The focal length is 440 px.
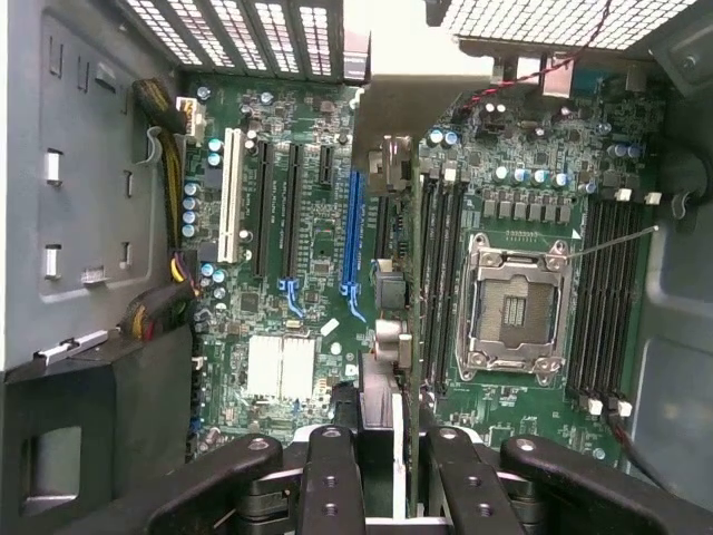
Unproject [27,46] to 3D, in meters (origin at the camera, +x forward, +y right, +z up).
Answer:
(0.157, -0.118, 0.082)

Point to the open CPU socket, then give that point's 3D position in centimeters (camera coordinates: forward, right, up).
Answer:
(518, 303), at (30.2, 11.2, -2.1)

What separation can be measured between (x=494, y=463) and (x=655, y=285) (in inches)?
10.31

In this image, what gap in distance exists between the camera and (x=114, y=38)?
209 millimetres

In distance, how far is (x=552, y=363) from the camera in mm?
305

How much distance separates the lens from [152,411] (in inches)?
8.90

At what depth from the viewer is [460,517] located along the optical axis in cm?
7.4

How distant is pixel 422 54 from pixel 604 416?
31.0 centimetres

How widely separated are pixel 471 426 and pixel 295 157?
222mm

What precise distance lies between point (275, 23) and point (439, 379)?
9.26 inches

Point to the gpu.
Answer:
[389, 278]

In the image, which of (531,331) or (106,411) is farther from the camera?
(531,331)

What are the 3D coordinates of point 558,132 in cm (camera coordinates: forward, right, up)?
(29.5, 13.8, 9.6)

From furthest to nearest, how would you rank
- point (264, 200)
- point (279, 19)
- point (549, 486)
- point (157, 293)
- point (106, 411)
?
point (264, 200) → point (157, 293) → point (279, 19) → point (106, 411) → point (549, 486)

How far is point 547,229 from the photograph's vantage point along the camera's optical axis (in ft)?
0.982

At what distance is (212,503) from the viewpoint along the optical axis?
0.287ft

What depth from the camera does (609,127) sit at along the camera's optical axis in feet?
0.962

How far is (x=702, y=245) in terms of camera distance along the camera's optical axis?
0.262m
